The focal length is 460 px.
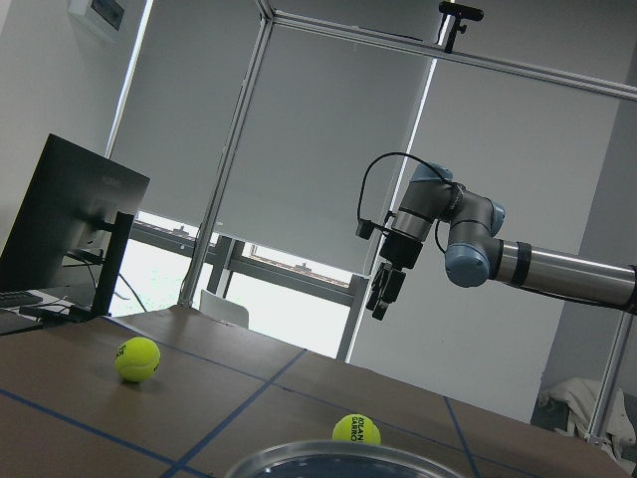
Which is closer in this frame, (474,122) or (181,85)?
(474,122)

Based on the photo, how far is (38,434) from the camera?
504mm

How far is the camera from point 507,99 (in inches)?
96.10

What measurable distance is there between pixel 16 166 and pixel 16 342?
1.745 m

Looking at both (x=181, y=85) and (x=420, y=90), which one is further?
(x=181, y=85)

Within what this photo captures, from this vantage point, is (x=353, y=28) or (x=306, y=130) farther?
(x=306, y=130)

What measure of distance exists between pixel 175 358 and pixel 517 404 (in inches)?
77.95

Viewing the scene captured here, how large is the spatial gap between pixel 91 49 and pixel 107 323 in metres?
1.947

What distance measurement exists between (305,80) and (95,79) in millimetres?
1134

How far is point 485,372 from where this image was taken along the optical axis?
91.62 inches

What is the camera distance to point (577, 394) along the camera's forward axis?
2344 millimetres

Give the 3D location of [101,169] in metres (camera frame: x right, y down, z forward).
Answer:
(-0.506, -0.165, 1.075)

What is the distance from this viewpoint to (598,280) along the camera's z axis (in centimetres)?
76.4

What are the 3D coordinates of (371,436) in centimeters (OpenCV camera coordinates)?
(7.5, 27.7, 65.3)

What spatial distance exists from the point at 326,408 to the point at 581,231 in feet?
6.642

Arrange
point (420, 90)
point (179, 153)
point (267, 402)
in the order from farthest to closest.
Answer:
point (179, 153) → point (420, 90) → point (267, 402)

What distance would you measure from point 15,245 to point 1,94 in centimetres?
148.7

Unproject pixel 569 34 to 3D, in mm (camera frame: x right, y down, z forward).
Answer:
(1344, -1104, 2460)

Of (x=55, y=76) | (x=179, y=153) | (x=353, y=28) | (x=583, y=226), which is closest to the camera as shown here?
(x=353, y=28)

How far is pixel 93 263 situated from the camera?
1.144m

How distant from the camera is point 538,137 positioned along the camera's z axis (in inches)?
94.76

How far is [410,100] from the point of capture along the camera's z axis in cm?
256.1

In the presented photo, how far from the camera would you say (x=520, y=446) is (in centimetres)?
99.2
